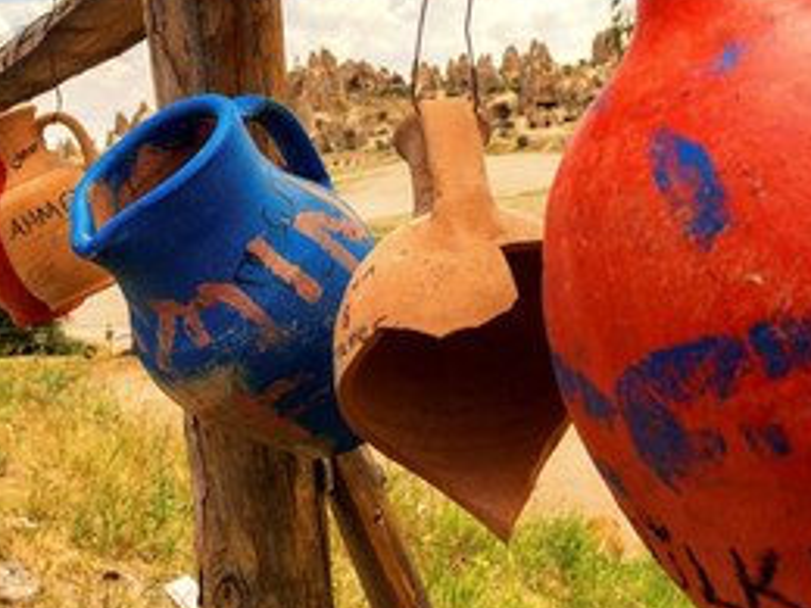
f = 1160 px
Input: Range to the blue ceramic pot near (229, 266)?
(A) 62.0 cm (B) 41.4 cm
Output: A
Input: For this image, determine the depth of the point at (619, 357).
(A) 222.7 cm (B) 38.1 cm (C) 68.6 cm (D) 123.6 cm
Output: B
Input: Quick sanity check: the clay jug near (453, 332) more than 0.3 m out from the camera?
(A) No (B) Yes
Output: B
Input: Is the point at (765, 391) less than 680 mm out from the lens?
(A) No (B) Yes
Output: B
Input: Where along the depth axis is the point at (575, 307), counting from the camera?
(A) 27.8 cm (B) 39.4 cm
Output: B
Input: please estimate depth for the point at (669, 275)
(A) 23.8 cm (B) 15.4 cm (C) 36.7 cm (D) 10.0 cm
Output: C
